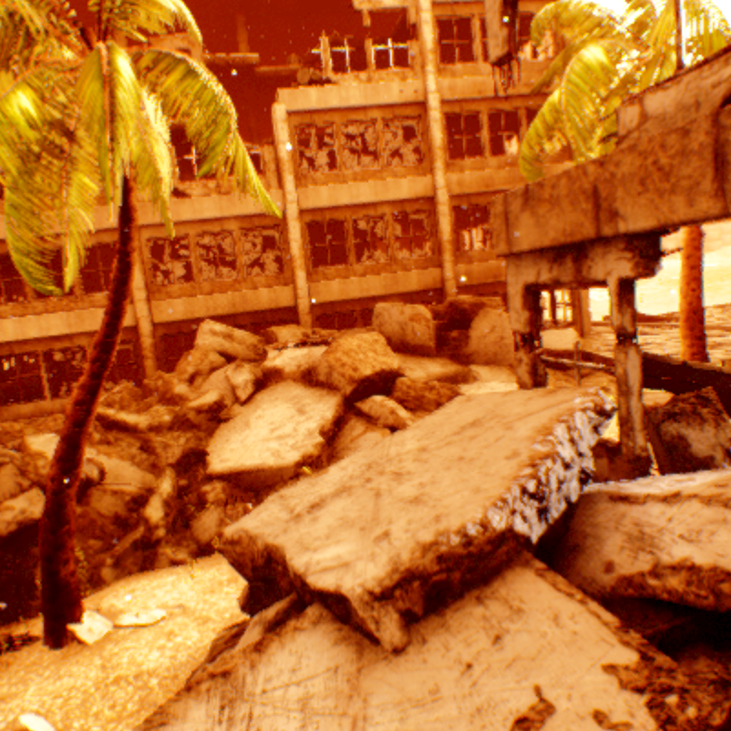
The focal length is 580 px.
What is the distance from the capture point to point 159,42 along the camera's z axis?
61.9 feet

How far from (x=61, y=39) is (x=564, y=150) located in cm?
1786

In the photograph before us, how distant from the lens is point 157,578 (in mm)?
7857

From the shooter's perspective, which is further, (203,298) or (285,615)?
(203,298)

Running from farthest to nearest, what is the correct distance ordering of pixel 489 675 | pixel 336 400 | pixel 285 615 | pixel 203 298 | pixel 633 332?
pixel 203 298, pixel 336 400, pixel 633 332, pixel 285 615, pixel 489 675

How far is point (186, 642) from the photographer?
5790mm

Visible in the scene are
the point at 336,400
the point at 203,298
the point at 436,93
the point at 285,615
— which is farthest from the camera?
the point at 436,93

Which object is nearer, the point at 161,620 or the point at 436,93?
the point at 161,620

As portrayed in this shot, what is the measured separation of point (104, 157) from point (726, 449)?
21.2 feet

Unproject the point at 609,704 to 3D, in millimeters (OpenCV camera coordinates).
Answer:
(1172, 1659, 2999)

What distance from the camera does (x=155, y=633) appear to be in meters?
6.11

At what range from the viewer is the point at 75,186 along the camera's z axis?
8246mm

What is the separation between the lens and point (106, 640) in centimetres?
604

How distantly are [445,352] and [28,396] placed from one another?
17252 millimetres

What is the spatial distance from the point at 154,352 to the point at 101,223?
4191 mm

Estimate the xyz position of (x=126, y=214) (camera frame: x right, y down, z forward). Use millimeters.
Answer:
(-2987, -1877, 6964)

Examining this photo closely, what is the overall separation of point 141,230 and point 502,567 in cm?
1643

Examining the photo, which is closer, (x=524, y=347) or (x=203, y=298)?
(x=524, y=347)

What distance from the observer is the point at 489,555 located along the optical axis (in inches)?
151

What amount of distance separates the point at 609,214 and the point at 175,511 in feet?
26.1

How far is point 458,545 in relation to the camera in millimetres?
3765

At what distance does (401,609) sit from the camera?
3.60 meters

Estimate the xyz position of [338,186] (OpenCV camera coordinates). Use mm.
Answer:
(-964, -5704, 18657)
